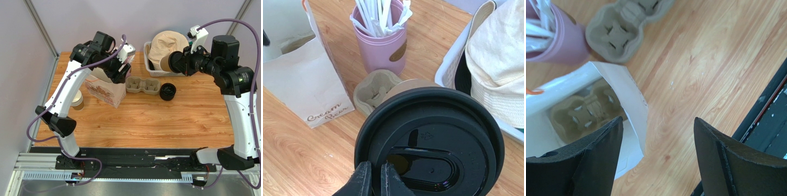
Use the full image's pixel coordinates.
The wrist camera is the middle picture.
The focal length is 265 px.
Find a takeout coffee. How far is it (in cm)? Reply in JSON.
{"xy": [430, 147], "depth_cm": 14.9}
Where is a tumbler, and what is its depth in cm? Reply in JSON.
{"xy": [381, 42], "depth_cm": 50.1}
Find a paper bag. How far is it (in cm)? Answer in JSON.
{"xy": [301, 82], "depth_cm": 42.7}
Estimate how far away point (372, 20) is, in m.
0.538
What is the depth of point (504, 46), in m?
0.415
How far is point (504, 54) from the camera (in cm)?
41.9
